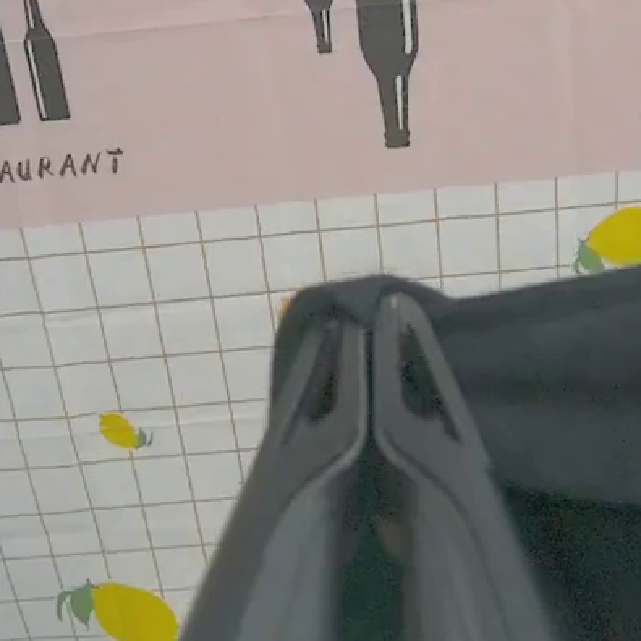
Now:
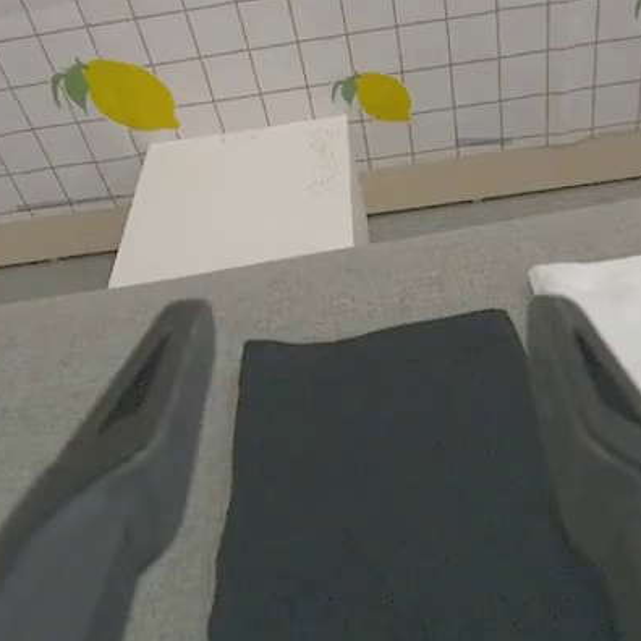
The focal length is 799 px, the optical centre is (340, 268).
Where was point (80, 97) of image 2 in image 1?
[83, 614]
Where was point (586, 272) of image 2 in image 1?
out of view
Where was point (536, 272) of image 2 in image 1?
out of view
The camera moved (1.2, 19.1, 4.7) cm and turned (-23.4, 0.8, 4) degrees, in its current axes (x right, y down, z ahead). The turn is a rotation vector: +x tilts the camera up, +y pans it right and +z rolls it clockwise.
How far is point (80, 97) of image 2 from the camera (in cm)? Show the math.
In image 1: (83, 614)
Lens distortion: small
Corrected for the turn = (83, 614) rotated by (23.4, -0.8, -4) degrees = (105, 285)
Parallax in y = 285 − 97 = 188 px
Pixels from centre = 285 − 268 = 17 px
Depth = (focal length × move down − pixels from centre × move ahead) / parallax = (799 × 19.1 − 17 × 4.7) / 188 = (15260.9 − 79.9) / 188 = 15181 / 188 = 80.8 cm
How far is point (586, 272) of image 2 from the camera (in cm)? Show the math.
In image 1: out of view, so can't triangulate
Estimated depth ≈ 30.4 cm
